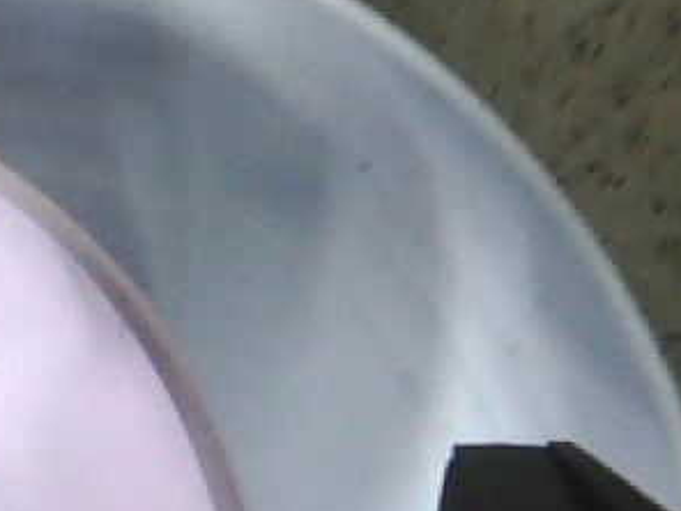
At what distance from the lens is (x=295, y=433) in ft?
0.572

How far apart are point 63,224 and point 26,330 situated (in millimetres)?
49

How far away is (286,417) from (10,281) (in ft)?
0.153

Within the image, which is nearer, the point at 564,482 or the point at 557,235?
the point at 564,482

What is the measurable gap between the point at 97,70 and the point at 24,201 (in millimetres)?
51

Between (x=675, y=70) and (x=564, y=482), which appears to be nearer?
(x=564, y=482)

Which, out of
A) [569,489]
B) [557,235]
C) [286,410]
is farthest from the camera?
[286,410]

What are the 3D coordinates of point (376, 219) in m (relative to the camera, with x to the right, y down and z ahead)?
(0.005, -0.005, 0.168)

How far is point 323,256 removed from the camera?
0.568 feet

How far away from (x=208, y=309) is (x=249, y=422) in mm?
18

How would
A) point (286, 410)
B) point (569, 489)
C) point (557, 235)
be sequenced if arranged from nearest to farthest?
point (569, 489) < point (557, 235) < point (286, 410)

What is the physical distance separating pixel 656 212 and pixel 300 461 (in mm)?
65

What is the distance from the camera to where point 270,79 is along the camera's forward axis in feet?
0.543

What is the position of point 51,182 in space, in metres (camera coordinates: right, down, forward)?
(-0.046, -0.012, 0.180)

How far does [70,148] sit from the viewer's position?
17.8cm

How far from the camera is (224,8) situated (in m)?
0.163

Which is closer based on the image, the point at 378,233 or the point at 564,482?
the point at 564,482

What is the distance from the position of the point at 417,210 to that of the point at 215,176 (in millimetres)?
32

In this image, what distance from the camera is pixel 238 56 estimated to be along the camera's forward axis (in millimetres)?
165

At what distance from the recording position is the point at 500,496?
101 millimetres

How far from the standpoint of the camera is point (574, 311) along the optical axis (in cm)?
15.5

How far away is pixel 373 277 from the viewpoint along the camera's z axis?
6.74 inches

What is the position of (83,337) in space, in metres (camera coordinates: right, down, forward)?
(-0.038, 0.012, 0.168)
